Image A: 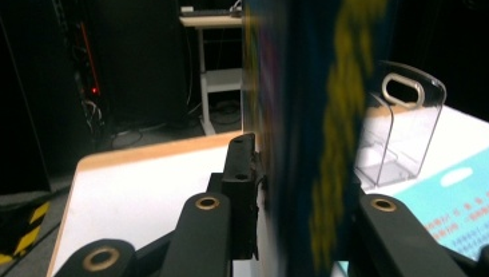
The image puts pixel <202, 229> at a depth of 6.3 centimetres.
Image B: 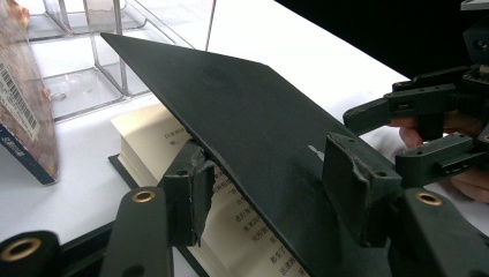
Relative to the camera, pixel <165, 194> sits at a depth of 7.2 centimetres.
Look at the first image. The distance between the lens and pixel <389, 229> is 6.3 centimetres.
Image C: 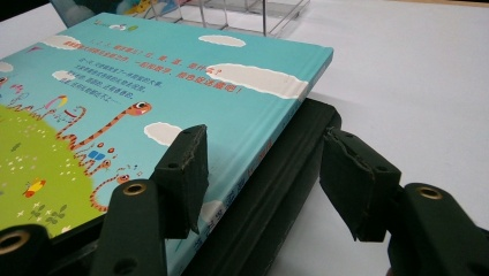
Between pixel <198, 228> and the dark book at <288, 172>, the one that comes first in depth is pixel <198, 228>.
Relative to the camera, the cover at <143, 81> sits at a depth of 18.0 centimetres.
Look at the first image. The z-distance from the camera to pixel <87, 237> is 34.3 centimetres.
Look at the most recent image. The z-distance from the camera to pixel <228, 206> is 10.4 centimetres.
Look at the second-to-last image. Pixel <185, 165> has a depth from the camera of 7.8 centimetres.
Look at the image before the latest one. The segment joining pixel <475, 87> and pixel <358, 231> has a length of 22.5 centimetres.
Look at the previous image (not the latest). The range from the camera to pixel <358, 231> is 7.7 centimetres.
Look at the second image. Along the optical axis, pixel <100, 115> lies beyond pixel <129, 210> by 13.3 centimetres.
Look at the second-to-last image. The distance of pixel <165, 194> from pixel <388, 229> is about 6.5 centimetres.
